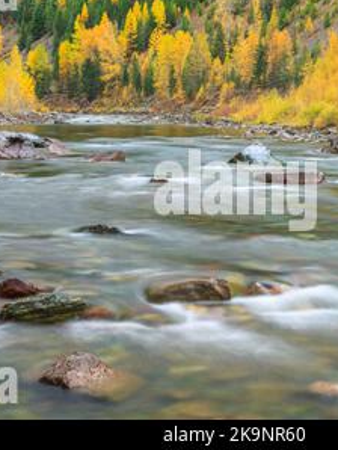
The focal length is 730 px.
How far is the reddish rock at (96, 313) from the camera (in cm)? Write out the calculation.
Edges: (81, 314), (116, 314)
Actual span: about 31.1 cm
Span in pixels = 116 - 81 = 35 px
Depth = focal length * actual span / span in pixels = 730 * 31.1 / 35 = 648.7 cm
